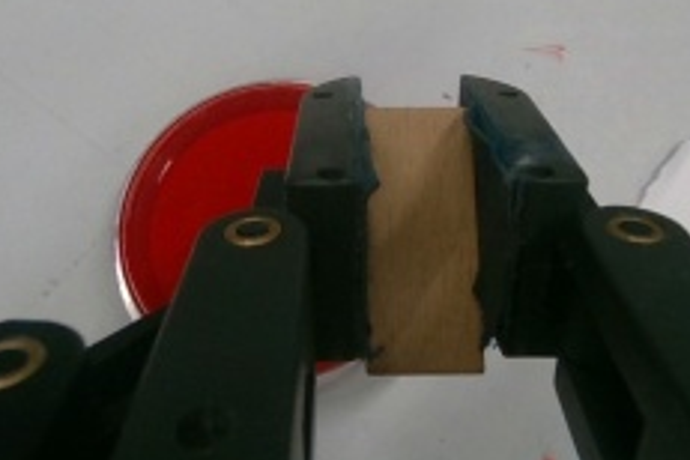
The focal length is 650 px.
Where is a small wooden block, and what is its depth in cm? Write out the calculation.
Location: (422, 213)
Opposite edges: (425, 109), (425, 371)
Size in the image = 371 − 109 = 262 px
True size ≈ 3.9 cm
Depth = focal length × true size / size in the image = 650 × 3.9 / 262 = 9.7 cm
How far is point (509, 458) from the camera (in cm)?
15.3
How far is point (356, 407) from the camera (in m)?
0.156
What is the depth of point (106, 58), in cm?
19.1
